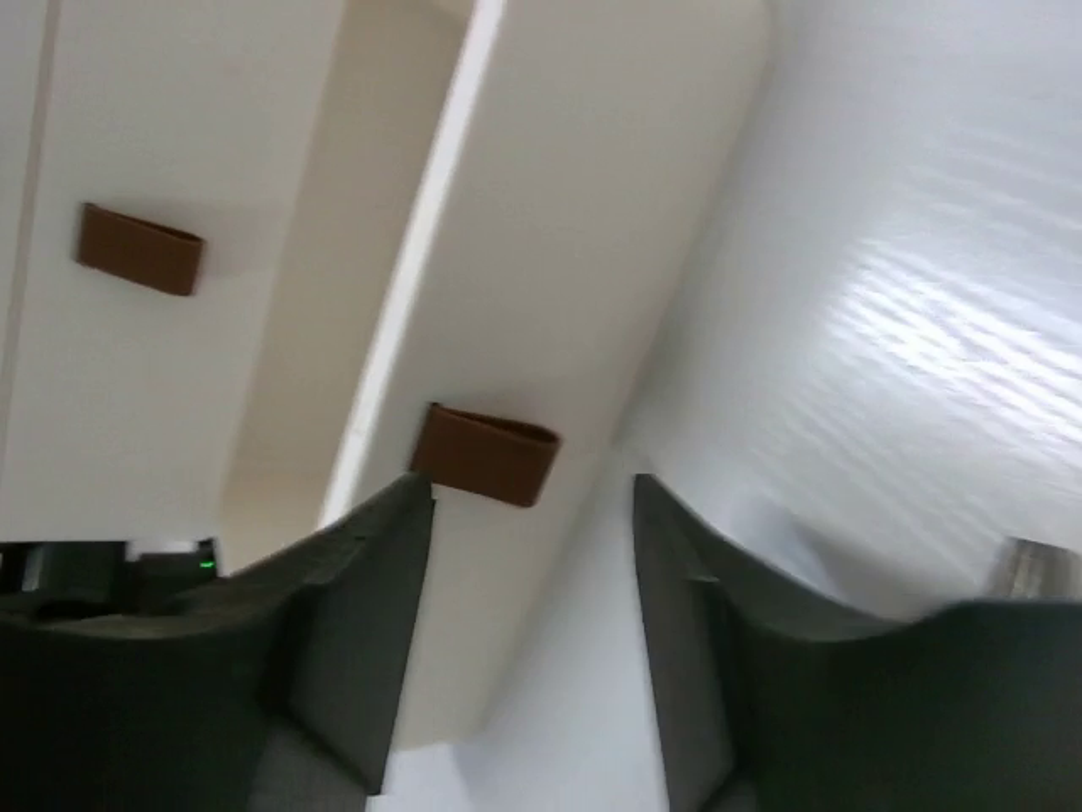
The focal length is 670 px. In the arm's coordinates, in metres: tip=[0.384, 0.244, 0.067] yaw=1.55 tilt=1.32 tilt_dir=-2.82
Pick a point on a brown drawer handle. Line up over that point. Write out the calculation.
Brown drawer handle: at (497, 457)
Going straight down, the gripper lands at: (675, 503)
Error right in the picture ≈ -0.023 m
Error up in the picture ≈ 0.012 m
Picture right, in the arm's axes = (cos(yaw), sin(yaw)) = (cos(1.55), sin(1.55)) = (0.021, 1.000)
Picture up, in the arm's axes = (-sin(yaw), cos(yaw)) = (-1.000, 0.021)
Move = error right * picture right + error up * picture up = -0.023 * (0.021, 1.000) + 0.012 * (-1.000, 0.021) = (-0.012, -0.023) m
New position = tip + move = (0.384, 0.244) + (-0.012, -0.023) = (0.372, 0.221) m
Length of the move = sqrt((-0.012)^2 + (-0.023)^2) = 0.026 m
Lined up before moving (within 0.02 m)? 0.026 >= 0.02, so no
